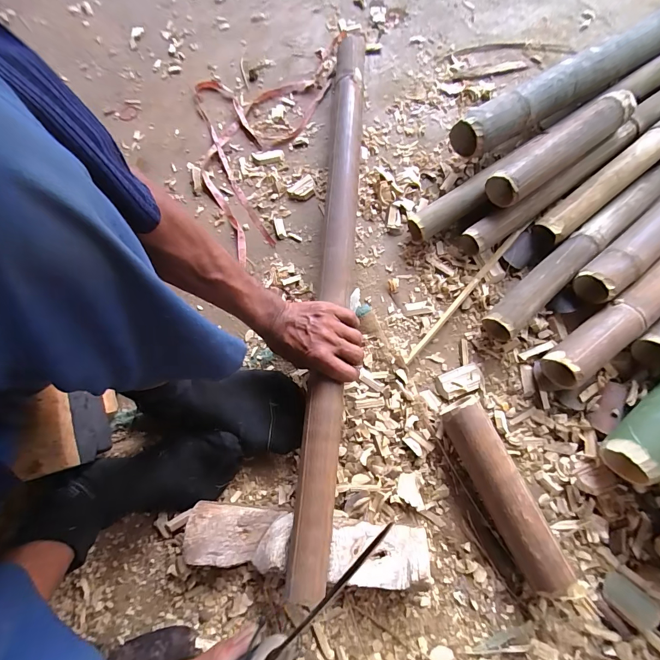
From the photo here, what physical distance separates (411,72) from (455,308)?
458mm

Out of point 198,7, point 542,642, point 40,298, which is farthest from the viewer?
point 198,7

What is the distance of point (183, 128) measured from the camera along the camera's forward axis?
635mm

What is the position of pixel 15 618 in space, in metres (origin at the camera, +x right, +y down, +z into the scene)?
(-0.250, 0.229, 0.280)

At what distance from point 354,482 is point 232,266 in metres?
0.330

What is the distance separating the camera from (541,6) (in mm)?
700

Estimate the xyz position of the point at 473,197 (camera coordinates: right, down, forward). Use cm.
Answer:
(22.7, -20.8, 55.9)

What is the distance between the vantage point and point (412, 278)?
57.5 centimetres

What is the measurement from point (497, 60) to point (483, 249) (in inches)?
16.03

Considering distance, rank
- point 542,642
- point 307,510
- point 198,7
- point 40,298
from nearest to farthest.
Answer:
1. point 40,298
2. point 307,510
3. point 542,642
4. point 198,7

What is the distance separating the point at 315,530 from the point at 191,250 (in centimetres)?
33.9

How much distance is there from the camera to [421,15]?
0.691 m

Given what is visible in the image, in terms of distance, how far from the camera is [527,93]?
1.813 ft

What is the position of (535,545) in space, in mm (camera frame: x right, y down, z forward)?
(248, 260, 428)

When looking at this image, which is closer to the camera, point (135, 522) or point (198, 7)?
point (135, 522)

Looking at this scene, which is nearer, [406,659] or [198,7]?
[406,659]

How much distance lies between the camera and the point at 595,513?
477mm

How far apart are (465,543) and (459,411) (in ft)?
0.590

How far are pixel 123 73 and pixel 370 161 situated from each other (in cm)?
50.7

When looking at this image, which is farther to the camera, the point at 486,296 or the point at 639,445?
the point at 486,296

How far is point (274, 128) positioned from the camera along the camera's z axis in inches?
25.25

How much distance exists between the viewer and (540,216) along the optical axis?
0.579 metres

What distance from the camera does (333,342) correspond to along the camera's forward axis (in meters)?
0.448
